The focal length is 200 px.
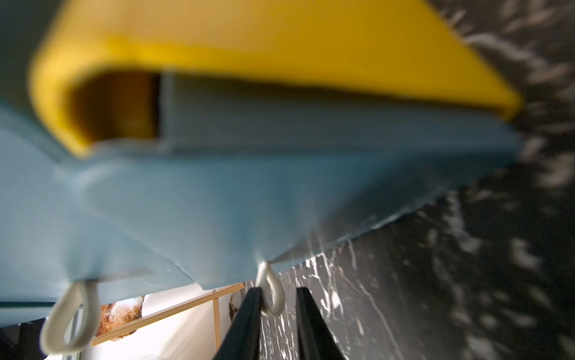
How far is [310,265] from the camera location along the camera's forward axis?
0.464 ft

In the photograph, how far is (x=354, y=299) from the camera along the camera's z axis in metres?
0.099

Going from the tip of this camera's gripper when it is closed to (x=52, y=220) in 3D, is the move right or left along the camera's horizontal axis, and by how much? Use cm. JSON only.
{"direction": "left", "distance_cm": 5.5}

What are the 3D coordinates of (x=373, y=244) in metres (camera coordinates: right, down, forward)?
(0.040, 0.024, 0.085)

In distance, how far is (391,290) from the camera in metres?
0.077

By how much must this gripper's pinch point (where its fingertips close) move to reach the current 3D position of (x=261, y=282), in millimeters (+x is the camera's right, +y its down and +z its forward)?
(-10, -4, 5)

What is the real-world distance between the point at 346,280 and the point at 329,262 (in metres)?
0.015

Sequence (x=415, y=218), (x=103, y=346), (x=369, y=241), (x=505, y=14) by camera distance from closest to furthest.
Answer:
1. (x=505, y=14)
2. (x=415, y=218)
3. (x=369, y=241)
4. (x=103, y=346)

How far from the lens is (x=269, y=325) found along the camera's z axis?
26.6 centimetres

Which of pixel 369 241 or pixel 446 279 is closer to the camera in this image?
pixel 446 279

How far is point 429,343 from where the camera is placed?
64 mm

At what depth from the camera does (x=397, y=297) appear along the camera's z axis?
0.245 feet

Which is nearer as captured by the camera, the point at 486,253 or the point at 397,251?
the point at 486,253

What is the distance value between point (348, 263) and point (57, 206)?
107 millimetres

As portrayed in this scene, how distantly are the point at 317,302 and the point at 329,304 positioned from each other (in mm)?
16

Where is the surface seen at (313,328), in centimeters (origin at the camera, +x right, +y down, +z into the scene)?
(1.2, 4.6, 6.7)

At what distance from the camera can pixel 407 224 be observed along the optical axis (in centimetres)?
6.9

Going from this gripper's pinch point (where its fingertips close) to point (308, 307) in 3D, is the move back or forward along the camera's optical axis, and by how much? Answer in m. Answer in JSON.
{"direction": "back", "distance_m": 0.018}

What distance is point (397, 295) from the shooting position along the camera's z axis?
2.95 inches

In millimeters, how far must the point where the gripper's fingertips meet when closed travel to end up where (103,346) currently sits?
708

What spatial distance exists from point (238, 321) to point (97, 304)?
64mm

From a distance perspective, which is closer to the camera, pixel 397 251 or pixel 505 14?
pixel 505 14

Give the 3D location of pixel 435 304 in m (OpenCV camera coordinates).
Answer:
(0.048, 0.035, 0.062)

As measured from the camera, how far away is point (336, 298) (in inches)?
4.45

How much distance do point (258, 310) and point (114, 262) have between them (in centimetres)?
5.5

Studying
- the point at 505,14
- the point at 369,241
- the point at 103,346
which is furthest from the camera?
the point at 103,346

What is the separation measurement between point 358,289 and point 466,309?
46 mm
